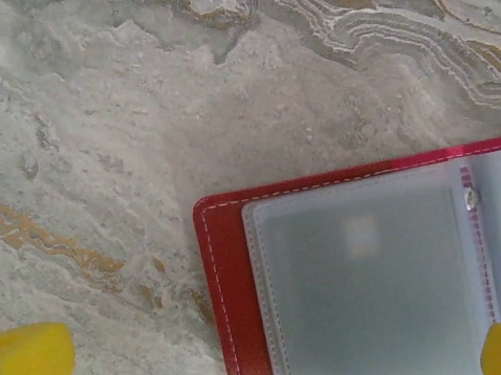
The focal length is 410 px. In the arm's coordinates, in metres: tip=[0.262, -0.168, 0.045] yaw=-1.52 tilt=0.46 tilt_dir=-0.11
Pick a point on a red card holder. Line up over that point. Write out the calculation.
Red card holder: pixel (218, 222)
Where the gripper would land: (270, 315)
Error right in the image ≈ -0.015 m
Error up in the image ≈ 0.028 m
Image right, in the arm's axes = (cos(yaw), sin(yaw)) = (cos(-1.52), sin(-1.52)) = (0.051, -0.999)
Image up, in the arm's axes = (-sin(yaw), cos(yaw)) = (0.999, 0.051)
Move = error right · image right + error up · image up = -0.015 · (0.051, -0.999) + 0.028 · (0.999, 0.051) = (0.027, 0.016) m
Goal = tip + move = (0.262, -0.168) + (0.027, 0.016) = (0.289, -0.152) m
Distance to move = √(0.027² + 0.016²) = 0.031 m
Lined up before the move (within 0.02 m)? 0.031 ≥ 0.02, so no
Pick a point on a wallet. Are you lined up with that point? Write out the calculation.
Wallet: pixel (361, 281)
Where the gripper would land: (270, 315)
Error right in the image ≈ 0.027 m
Error up in the image ≈ 0.010 m
Image right, in the arm's axes = (cos(yaw), sin(yaw)) = (cos(-1.52), sin(-1.52)) = (0.051, -0.999)
Image up, in the arm's axes = (-sin(yaw), cos(yaw)) = (0.999, 0.051)
Move = error right · image right + error up · image up = 0.027 · (0.051, -0.999) + 0.010 · (0.999, 0.051) = (0.011, -0.026) m
Goal = tip + move = (0.262, -0.168) + (0.011, -0.026) = (0.273, -0.194) m
Distance to move = √(0.011² + (-0.026)²) = 0.028 m
Lined up (within 0.02 m)? 0.028 ≥ 0.02, so no
